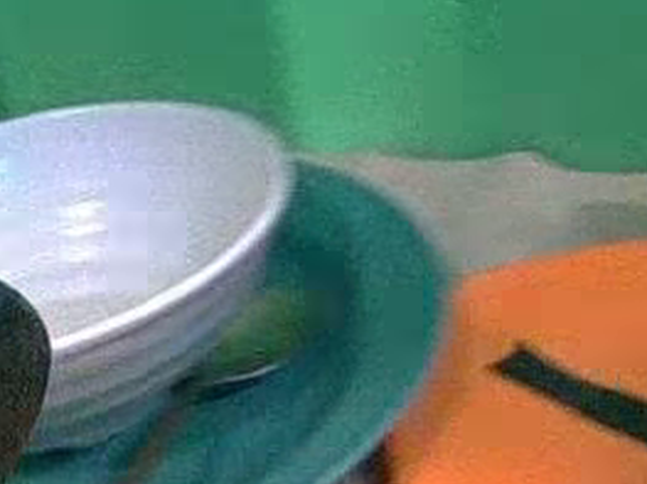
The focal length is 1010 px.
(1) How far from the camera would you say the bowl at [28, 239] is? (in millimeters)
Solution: 321 mm
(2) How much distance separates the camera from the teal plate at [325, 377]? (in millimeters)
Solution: 279 mm
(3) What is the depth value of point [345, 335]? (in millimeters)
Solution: 293 mm
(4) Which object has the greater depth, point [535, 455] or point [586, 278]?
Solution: point [586, 278]
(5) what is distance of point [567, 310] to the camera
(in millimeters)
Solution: 312 mm
